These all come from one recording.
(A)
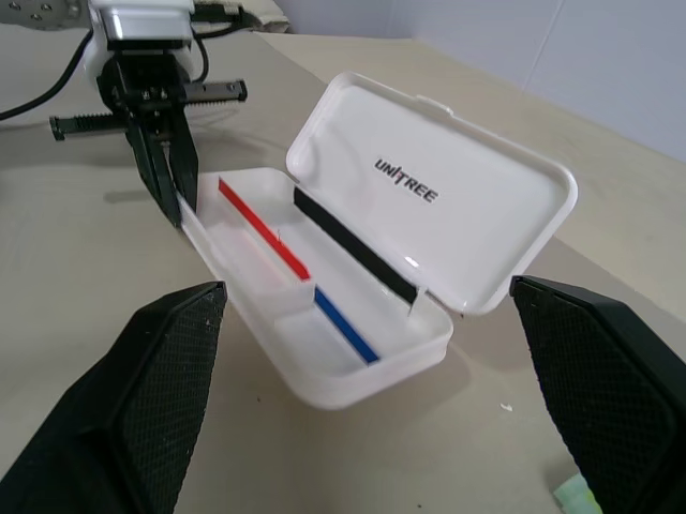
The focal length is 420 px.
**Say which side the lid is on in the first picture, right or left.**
Right.

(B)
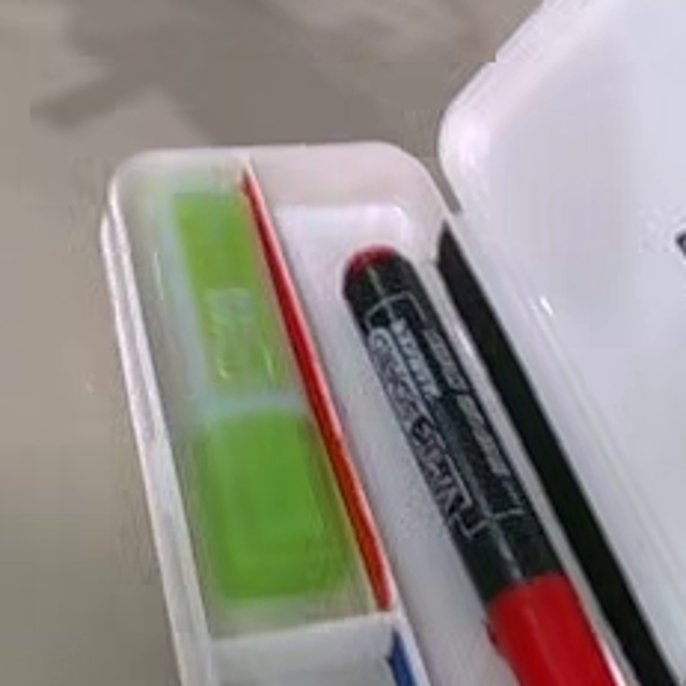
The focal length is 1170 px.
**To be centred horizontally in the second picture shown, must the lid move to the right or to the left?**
Left.

